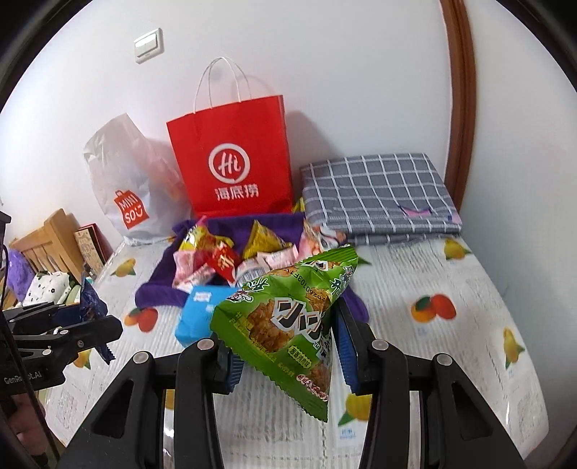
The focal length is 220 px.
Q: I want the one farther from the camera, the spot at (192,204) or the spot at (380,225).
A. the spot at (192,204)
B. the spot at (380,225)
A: A
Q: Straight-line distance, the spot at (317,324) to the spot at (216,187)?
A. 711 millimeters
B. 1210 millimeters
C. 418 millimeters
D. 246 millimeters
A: C
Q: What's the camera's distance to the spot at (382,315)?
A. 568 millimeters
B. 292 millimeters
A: B
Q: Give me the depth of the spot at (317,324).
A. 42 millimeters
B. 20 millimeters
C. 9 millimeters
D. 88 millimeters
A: D
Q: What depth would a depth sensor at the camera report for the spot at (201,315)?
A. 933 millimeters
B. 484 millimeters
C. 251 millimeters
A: C
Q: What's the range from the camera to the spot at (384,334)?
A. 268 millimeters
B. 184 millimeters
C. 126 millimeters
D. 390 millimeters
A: A
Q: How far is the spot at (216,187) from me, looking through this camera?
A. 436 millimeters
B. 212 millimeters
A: A
